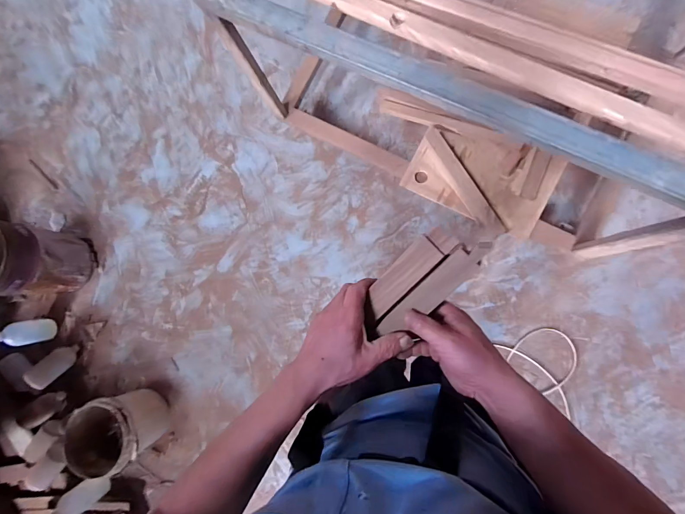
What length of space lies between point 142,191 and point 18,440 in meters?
1.10

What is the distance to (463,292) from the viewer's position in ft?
4.23

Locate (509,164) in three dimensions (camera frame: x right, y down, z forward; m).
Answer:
(0.533, -0.293, 1.097)

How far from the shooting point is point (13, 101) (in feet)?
5.52

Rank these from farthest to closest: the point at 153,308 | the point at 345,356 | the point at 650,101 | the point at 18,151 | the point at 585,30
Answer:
the point at 18,151, the point at 153,308, the point at 585,30, the point at 650,101, the point at 345,356

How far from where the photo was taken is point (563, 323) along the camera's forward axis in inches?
48.43

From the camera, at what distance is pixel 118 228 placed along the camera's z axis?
1550 mm

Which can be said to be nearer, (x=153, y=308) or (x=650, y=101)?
(x=650, y=101)

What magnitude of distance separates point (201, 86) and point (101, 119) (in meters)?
0.51

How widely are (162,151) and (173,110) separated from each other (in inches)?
8.03

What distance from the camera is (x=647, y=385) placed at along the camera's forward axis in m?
1.17

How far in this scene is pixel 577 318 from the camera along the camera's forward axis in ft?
4.00

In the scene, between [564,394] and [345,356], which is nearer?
[345,356]

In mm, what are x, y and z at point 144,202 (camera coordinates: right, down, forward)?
(-864, -239, 1500)

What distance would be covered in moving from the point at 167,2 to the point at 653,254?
228.8 centimetres

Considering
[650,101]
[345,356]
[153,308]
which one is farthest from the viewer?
[153,308]

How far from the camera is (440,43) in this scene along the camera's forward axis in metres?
0.65

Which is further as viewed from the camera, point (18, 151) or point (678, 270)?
point (18, 151)

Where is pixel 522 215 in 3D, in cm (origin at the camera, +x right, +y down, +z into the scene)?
(57.3, -13.3, 109.7)

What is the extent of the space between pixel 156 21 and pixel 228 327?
1494 millimetres

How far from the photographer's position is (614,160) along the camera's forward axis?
604mm

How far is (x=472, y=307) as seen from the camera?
50.03 inches

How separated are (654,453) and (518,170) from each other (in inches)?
41.33
